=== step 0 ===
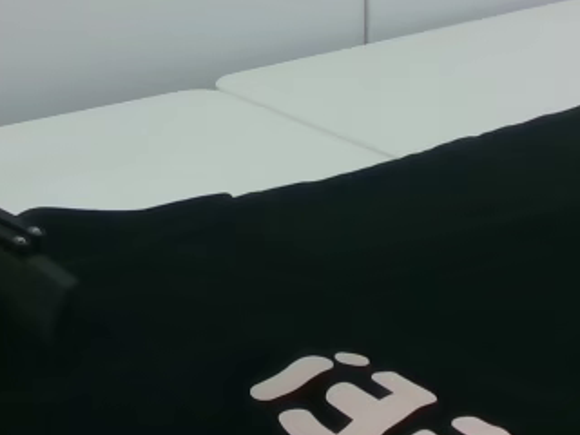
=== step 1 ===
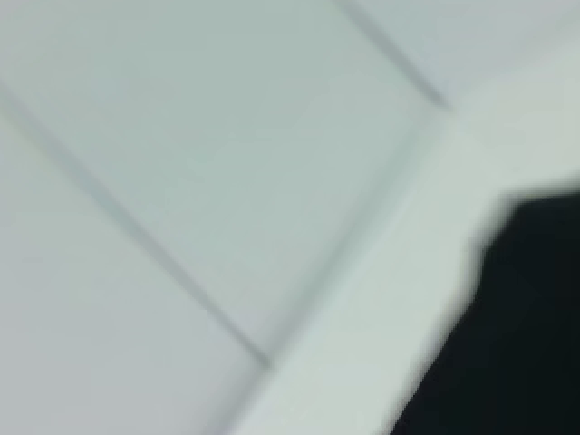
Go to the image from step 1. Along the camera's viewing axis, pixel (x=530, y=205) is 81.4 centimetres out.
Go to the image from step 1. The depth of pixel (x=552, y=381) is 64.9 centimetres.
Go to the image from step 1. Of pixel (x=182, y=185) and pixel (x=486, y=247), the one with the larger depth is pixel (x=182, y=185).
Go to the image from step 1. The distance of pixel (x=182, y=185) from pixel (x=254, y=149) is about 9.1 centimetres.
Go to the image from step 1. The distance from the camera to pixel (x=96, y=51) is 101.1 centimetres.
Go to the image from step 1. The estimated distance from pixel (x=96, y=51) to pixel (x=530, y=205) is 43.1 centimetres.
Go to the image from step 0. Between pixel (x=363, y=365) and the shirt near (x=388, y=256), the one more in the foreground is pixel (x=363, y=365).
